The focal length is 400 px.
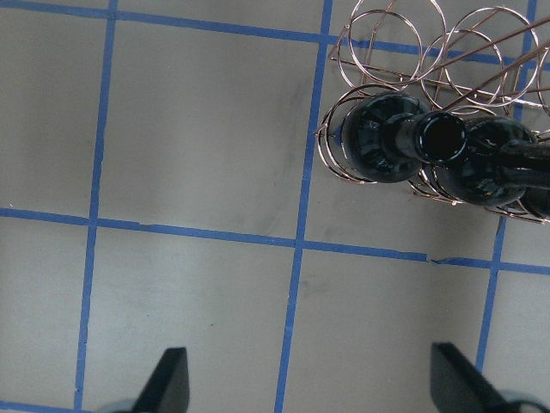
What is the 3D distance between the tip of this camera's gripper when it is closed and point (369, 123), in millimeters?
189

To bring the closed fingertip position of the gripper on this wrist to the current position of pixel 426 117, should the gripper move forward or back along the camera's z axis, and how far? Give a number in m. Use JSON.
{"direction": "forward", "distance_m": 0.054}

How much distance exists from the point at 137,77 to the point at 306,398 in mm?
433

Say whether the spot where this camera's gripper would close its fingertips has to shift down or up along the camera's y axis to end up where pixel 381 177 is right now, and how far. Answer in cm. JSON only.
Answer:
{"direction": "up", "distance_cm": 8.0}

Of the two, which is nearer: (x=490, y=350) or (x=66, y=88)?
(x=66, y=88)

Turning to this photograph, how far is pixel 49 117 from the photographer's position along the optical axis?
456mm

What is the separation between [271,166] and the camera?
46.5 cm

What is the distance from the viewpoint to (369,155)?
298 mm

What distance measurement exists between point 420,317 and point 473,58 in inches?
12.28

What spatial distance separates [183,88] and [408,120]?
0.981ft

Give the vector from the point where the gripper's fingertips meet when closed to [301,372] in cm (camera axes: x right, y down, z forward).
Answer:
(1.5, 14.5, 32.5)

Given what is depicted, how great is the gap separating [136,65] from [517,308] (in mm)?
537

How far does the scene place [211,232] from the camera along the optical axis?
18.49 inches

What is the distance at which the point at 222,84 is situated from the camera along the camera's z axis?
457mm

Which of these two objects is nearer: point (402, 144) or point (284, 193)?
point (402, 144)

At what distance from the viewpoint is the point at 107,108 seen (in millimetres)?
457

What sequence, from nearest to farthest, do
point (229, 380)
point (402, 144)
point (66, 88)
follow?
point (402, 144)
point (66, 88)
point (229, 380)

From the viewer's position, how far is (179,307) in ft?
1.56

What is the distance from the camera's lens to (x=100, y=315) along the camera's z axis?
475 millimetres

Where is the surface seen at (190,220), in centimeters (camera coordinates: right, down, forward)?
(-10.6, 2.0, 46.8)

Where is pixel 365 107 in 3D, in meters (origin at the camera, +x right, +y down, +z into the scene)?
(0.065, -0.073, 0.300)

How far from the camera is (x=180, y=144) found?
461mm

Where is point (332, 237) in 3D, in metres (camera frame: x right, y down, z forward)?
(0.062, 0.040, 0.472)

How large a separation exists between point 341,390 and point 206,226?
10.22 inches

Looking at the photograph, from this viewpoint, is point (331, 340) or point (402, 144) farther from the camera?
point (331, 340)

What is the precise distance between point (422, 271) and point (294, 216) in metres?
0.17

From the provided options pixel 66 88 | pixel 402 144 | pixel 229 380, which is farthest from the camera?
pixel 229 380
